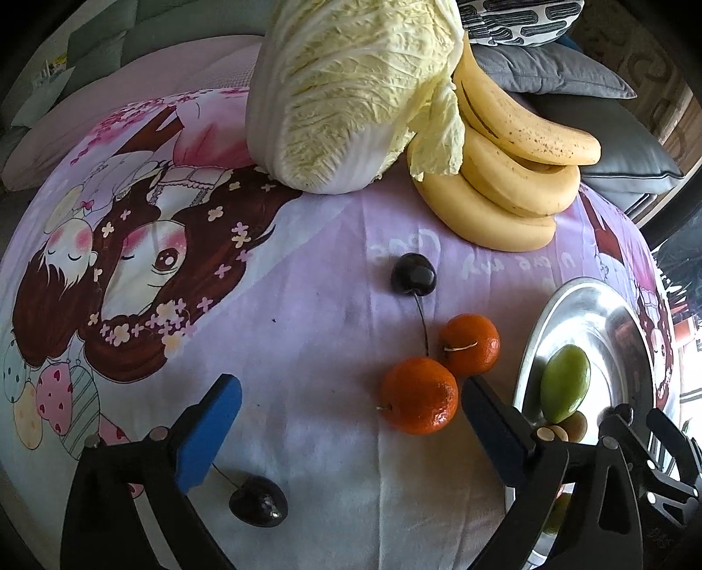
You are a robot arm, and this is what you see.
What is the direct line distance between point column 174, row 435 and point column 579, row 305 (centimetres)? 26.8
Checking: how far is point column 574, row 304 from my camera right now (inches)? 6.3
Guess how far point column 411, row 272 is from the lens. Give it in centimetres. 15.4
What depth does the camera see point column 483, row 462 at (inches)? 5.1
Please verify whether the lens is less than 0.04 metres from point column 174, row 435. no
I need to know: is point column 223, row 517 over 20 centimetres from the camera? no
